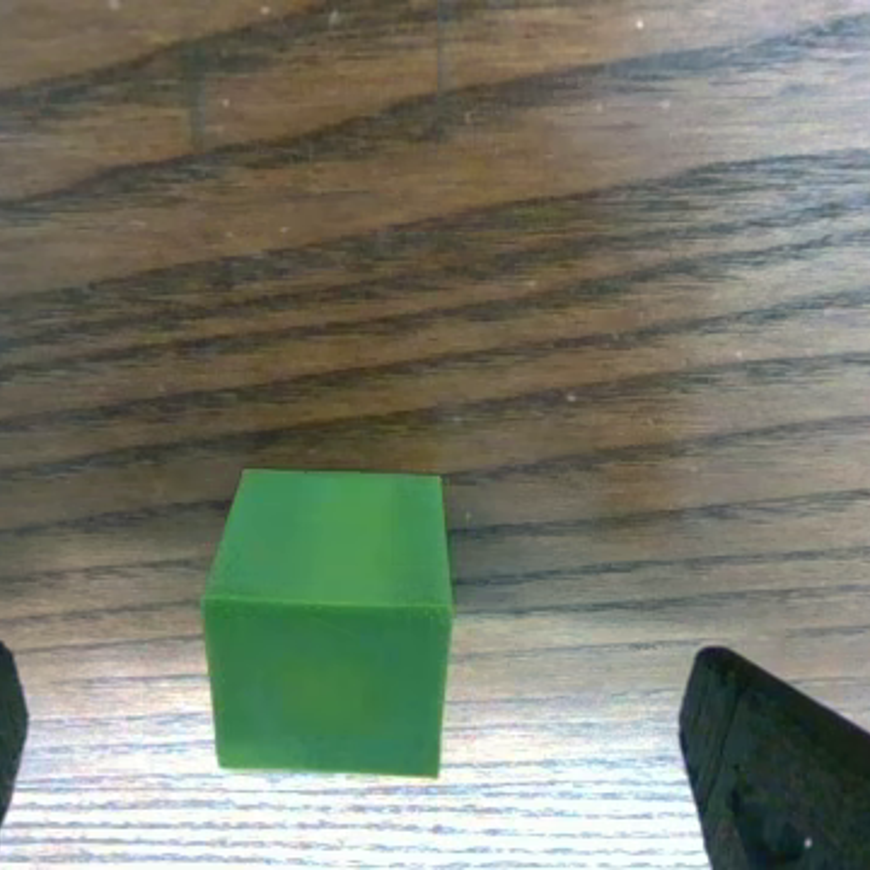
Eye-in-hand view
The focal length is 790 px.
From the viewpoint of this photo, the green cube is 8.4 centimetres away.
The real-world width of the green cube is close to 2.5 centimetres.
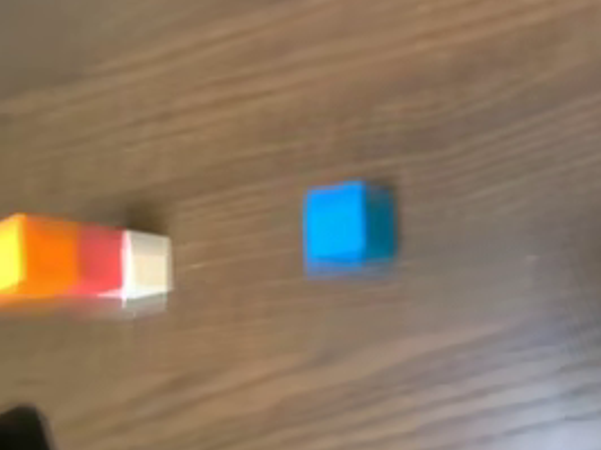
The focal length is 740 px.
From the viewpoint of this photo, the blue cube is 27.6 centimetres away.
The real-world width of the blue cube is close to 3.4 centimetres.
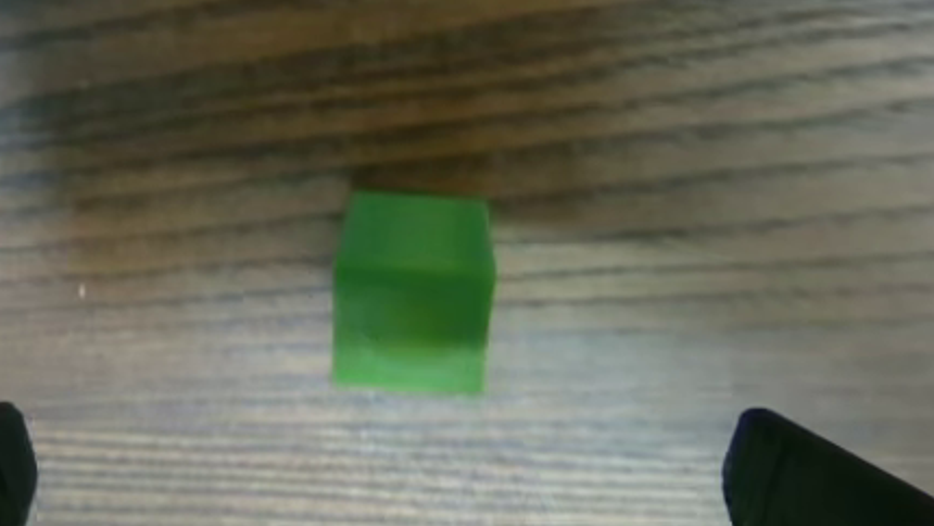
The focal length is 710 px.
From the viewpoint of this photo, the green cube is 11.4 centimetres away.
